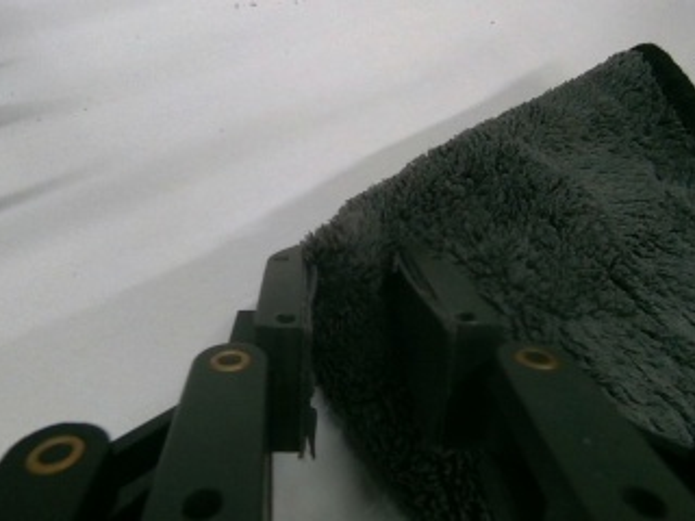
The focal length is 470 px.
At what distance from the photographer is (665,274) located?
11.1cm

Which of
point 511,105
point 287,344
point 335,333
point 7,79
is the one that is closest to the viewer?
point 287,344

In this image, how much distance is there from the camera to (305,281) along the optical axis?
0.09m

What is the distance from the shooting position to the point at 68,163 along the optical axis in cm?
11.1

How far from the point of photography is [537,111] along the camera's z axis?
0.413 ft

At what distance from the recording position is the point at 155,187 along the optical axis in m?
0.12

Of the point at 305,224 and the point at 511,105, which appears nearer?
the point at 305,224

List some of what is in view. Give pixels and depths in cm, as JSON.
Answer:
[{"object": "towel", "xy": [580, 218], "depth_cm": 10.9}]

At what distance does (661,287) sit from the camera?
0.359 feet

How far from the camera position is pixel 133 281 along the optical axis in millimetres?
105

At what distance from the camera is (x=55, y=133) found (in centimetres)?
11.3

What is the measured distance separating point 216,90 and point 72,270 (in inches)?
2.59

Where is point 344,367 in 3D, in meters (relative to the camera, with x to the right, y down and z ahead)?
(-0.001, 0.021, 0.091)

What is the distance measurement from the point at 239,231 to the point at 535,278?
0.228ft

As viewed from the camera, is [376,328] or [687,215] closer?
[376,328]

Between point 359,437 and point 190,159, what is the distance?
0.08 meters

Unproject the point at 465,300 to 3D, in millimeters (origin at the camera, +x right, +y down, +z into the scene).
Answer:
(19, 6, 78)

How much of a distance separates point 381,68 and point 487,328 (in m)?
0.11
